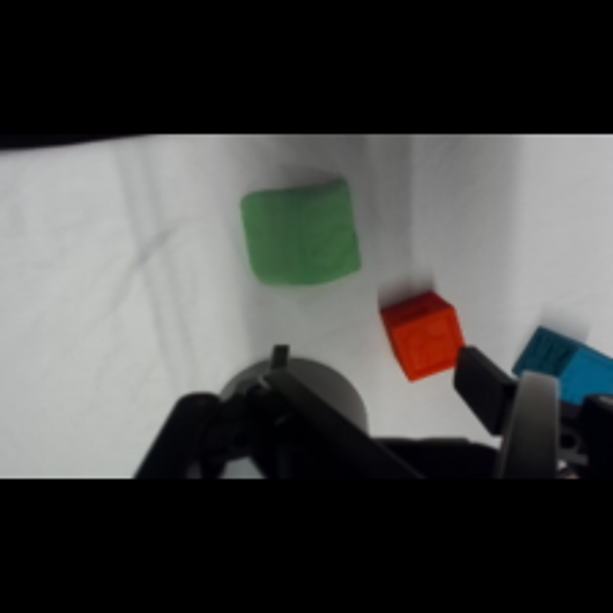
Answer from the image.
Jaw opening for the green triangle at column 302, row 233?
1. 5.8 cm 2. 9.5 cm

2.

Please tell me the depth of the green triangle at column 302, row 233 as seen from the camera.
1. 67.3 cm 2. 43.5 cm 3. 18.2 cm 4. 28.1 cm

4.

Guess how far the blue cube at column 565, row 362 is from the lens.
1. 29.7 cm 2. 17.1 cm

1.

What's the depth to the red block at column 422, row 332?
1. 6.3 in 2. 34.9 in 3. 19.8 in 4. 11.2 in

4.

